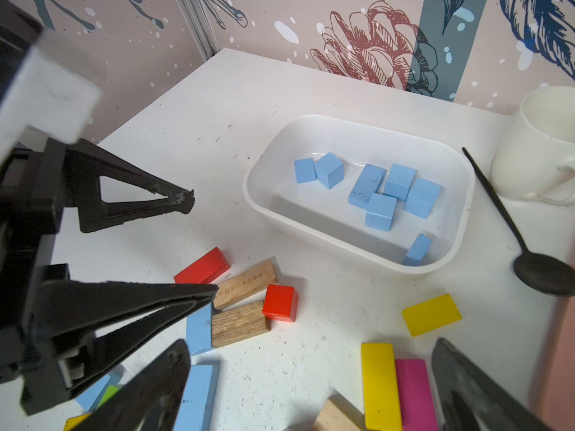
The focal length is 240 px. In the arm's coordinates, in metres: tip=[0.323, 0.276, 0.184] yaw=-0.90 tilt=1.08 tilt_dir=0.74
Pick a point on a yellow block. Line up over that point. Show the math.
Yellow block: at (381, 389)
Going straight down, the gripper lands at: (331, 377)
Gap right in the picture ≈ 0.042 m
Gap up in the picture ≈ -0.010 m
Picture right, in the arm's axes = (cos(yaw), sin(yaw)) = (cos(-0.90), sin(-0.90)) = (0.622, -0.783)
Picture up, in the arm's axes = (-sin(yaw), cos(yaw)) = (0.783, 0.622)
Move = gap right × picture right + gap up × picture up = 0.042 × (0.622, -0.783) + (-0.010) × (0.783, 0.622) = (0.018, -0.039) m
New position = tip + move = (0.323, 0.276) + (0.018, -0.039) = (0.341, 0.237) m
Length of the move = √(0.018² + (-0.039)²) = 0.043 m
Lined up before the move (within 0.02 m)? 0.043 ≥ 0.02, so no
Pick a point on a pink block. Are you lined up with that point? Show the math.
Pink block: at (419, 406)
Going straight down, the gripper lands at: (331, 377)
Gap right in the picture ≈ 0.073 m
Gap up in the picture ≈ -0.020 m
Picture right, in the arm's axes = (cos(yaw), sin(yaw)) = (cos(-0.90), sin(-0.90)) = (0.622, -0.783)
Picture up, in the arm's axes = (-sin(yaw), cos(yaw)) = (0.783, 0.622)
Move = gap right × picture right + gap up × picture up = 0.073 × (0.622, -0.783) + (-0.020) × (0.783, 0.622) = (0.030, -0.070) m
New position = tip + move = (0.323, 0.276) + (0.030, -0.070) = (0.353, 0.206) m
Length of the move = √(0.030² + (-0.070)²) = 0.076 m
Lined up (within 0.02 m)? 0.076 ≥ 0.02, so no
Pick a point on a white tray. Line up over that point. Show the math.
White tray: at (313, 213)
Going straight down, the gripper lands at: (331, 377)
Gap right in the picture ≈ -0.018 m
Gap up in the picture ≈ 0.179 m
Picture right, in the arm's axes = (cos(yaw), sin(yaw)) = (cos(-0.90), sin(-0.90)) = (0.622, -0.783)
Picture up, in the arm's axes = (-sin(yaw), cos(yaw)) = (0.783, 0.622)
Move = gap right × picture right + gap up × picture up = -0.018 × (0.622, -0.783) + 0.179 × (0.783, 0.622) = (0.129, 0.125) m
New position = tip + move = (0.323, 0.276) + (0.129, 0.125) = (0.452, 0.401) m
Length of the move = √(0.129² + 0.125²) = 0.180 m
Lined up before the move (within 0.02 m)? 0.180 ≥ 0.02, so no
